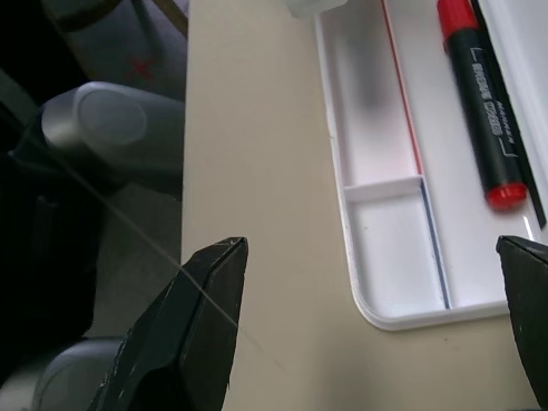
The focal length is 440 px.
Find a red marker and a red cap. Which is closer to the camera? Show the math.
Red marker: pixel (487, 110), depth ≈ 19.8 cm
Red cap: pixel (458, 17), depth ≈ 21.9 cm
Comparison: 19.8 < 21.9
Answer: red marker
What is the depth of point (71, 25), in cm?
104.8
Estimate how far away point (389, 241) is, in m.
0.197
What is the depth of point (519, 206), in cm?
19.4
